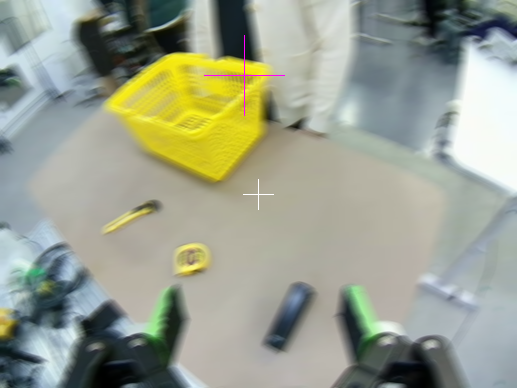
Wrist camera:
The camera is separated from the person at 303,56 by sixty-six centimetres.
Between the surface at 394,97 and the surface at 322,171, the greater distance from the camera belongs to the surface at 394,97.
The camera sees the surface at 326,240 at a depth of fifty-five centimetres.
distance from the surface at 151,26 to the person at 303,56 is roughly one hundred fifty-five centimetres
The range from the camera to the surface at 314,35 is sixty-two centimetres.
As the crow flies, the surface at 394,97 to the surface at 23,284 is two hundred seventy centimetres.
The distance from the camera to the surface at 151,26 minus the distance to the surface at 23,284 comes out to ninety-five centimetres.
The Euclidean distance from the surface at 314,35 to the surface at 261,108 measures twenty-three centimetres.
